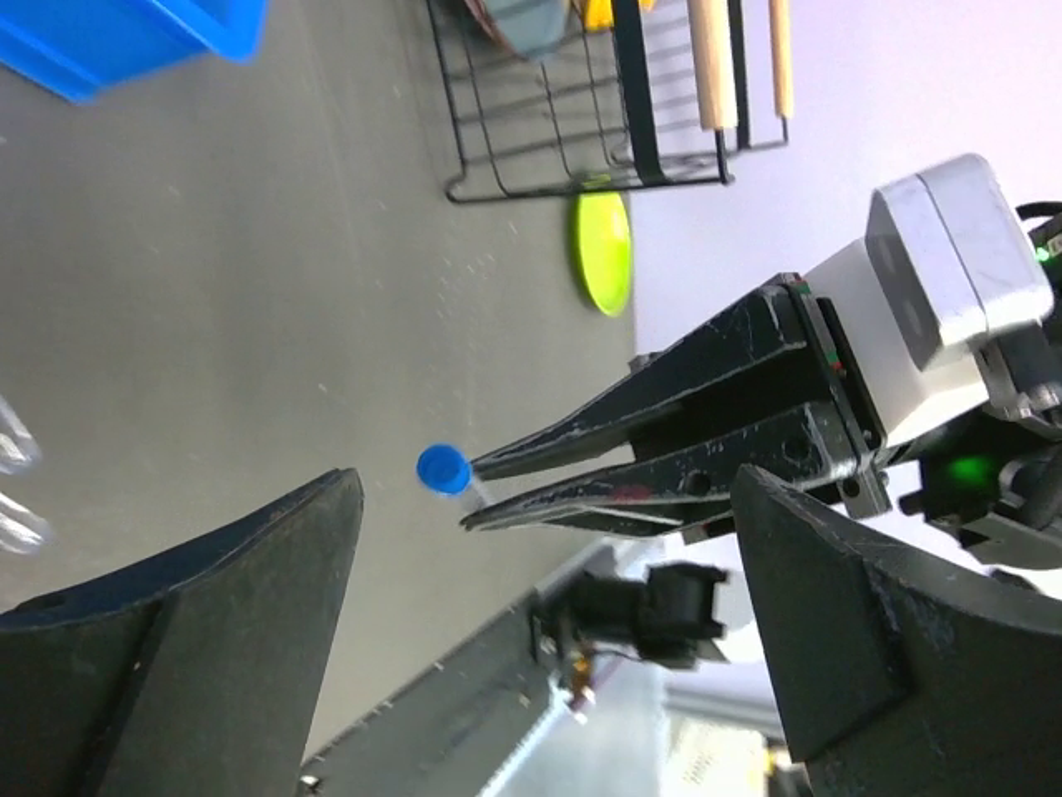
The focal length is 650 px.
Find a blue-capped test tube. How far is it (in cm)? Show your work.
Pixel: (443, 469)
Endpoints: (441, 493), (470, 464)
Span in pixels = √((470 - 441)² + (493 - 464)²) = 41 px
Real span ≈ 1.1 cm
Distance = focal length · real span / span in pixels = 650 · 1.1 / 41 = 17.4 cm
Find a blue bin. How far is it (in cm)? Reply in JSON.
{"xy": [78, 48], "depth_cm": 21.0}
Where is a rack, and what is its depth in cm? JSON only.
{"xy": [591, 115], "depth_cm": 69.0}
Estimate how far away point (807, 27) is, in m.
0.782
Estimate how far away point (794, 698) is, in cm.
11.1
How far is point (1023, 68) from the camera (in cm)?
69.8
